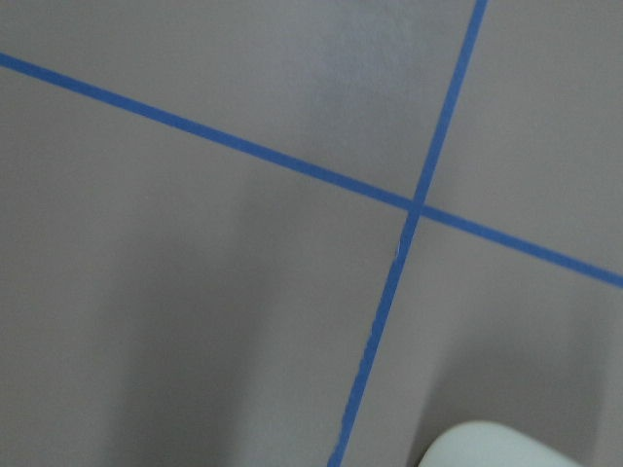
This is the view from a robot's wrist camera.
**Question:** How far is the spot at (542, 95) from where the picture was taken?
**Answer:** 39.2 centimeters.

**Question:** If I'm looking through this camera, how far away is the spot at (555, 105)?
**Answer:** 39.2 centimeters.

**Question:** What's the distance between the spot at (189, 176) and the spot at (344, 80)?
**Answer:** 15.2 centimeters.

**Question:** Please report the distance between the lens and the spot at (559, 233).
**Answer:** 38.1 centimeters.

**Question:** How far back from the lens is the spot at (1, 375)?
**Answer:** 33.8 centimeters.

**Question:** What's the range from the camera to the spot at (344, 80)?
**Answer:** 38.1 centimeters.

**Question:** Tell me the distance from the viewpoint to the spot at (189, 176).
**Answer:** 36.3 centimeters.

